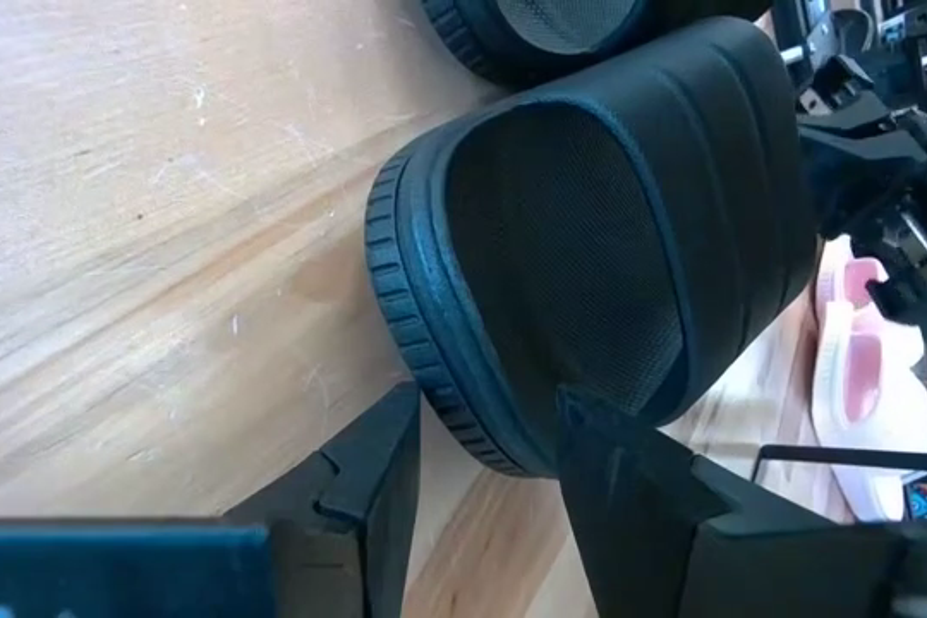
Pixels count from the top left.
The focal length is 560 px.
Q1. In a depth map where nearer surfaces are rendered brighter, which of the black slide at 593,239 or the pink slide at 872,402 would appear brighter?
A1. The black slide.

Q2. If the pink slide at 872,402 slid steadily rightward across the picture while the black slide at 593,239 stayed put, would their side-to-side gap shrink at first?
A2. No.

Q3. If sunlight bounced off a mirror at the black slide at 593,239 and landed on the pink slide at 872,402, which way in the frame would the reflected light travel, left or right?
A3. Right.

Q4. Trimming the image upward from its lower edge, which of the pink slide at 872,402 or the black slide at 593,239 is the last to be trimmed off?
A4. The black slide.

